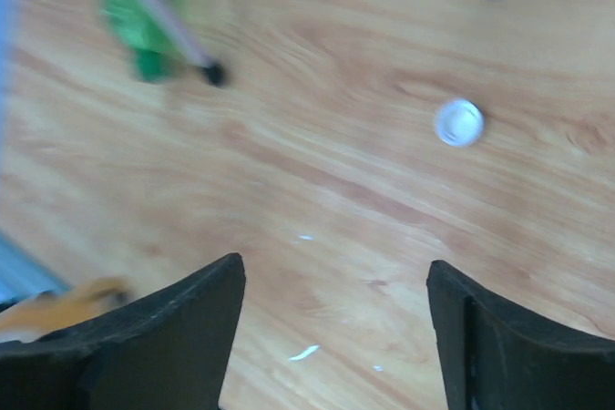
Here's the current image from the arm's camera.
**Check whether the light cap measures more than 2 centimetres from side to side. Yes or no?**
Yes.

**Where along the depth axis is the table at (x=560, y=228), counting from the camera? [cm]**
Approx. 25.9 centimetres.

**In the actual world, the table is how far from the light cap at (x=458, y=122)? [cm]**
Approx. 9.9 centimetres.

